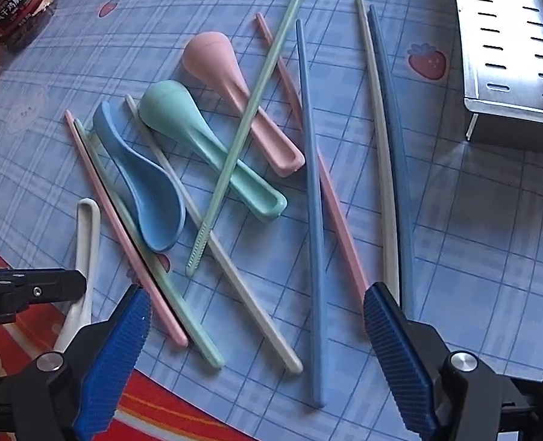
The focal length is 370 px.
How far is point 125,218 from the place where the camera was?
222mm

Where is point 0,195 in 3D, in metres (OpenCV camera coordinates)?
(-0.256, -0.019, 0.282)

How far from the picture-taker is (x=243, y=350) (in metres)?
0.18

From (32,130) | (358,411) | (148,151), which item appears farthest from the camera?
(32,130)

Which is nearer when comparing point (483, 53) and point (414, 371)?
point (414, 371)

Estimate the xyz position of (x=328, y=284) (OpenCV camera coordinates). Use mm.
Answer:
(28, 32, 180)

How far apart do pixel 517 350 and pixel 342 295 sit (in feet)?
0.31

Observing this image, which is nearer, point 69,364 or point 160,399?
point 69,364

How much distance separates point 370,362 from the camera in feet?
0.53

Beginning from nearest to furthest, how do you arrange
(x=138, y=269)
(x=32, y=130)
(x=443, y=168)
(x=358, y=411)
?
(x=358, y=411) < (x=443, y=168) < (x=138, y=269) < (x=32, y=130)

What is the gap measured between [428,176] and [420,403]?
136 millimetres

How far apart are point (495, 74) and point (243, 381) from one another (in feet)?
0.74

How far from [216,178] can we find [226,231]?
0.112 ft

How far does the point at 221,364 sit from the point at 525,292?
15.8cm

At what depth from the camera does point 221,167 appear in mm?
210

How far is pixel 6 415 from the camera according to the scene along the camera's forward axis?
56 millimetres

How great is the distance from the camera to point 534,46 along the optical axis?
0.583ft

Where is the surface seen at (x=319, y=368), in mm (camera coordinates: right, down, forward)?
(23, 70, 165)

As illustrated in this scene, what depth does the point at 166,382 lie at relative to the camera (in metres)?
0.19

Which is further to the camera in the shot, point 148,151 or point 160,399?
point 148,151

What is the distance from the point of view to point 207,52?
227 mm

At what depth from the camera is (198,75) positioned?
0.23 metres

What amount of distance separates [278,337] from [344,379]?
0.04 metres
